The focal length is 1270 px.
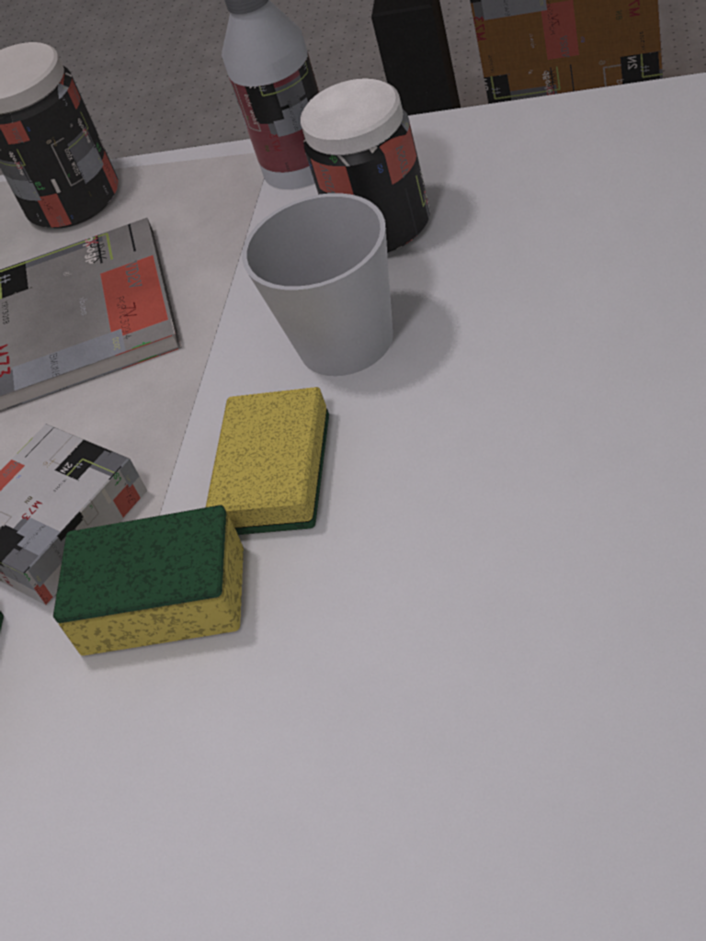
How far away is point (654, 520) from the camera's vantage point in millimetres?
657

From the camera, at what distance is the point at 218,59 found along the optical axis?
2.970m

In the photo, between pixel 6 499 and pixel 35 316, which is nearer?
pixel 6 499

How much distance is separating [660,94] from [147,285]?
38.6 centimetres

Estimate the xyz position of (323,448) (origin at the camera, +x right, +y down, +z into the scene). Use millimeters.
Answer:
(-17, -13, 741)

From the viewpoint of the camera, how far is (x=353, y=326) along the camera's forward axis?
750 millimetres

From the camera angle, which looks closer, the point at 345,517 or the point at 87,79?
the point at 345,517

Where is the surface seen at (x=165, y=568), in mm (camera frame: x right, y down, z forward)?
(-98, 51, 663)

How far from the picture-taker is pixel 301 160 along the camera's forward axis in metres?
0.909

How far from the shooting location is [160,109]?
288.0 cm

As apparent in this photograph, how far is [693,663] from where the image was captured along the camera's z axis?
59.8 cm

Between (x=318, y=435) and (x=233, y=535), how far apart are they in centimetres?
8.3

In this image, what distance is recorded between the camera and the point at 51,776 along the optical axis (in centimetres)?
64.1

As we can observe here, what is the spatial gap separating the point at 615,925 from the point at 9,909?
0.920 feet

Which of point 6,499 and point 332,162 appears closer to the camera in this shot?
point 6,499

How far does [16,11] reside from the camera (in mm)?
3393

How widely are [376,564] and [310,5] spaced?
2.631m
